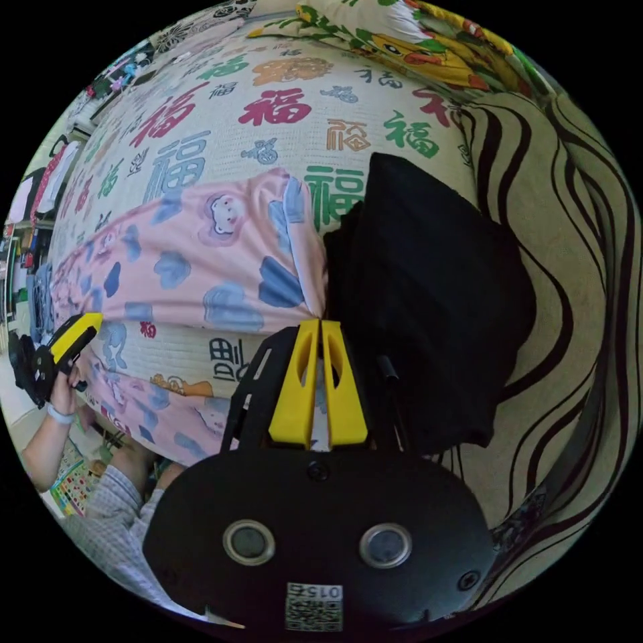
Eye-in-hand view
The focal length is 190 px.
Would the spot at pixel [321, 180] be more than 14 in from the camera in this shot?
no
